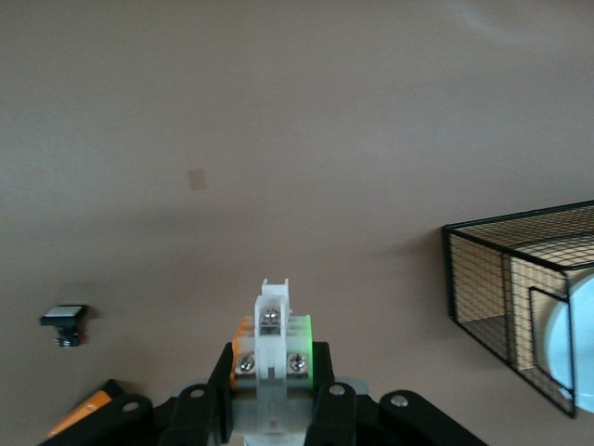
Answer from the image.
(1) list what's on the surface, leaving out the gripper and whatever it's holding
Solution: black wire mesh cage, light blue round item, small dark object
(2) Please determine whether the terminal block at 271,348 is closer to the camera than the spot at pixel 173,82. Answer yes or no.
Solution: yes
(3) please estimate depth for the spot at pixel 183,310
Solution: roughly 55.6 centimeters
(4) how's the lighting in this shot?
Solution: It's fairly dim and soft, with a dull cast over the surface.
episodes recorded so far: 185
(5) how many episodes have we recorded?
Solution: 185 episodes
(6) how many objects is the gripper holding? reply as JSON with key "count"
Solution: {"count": 1}
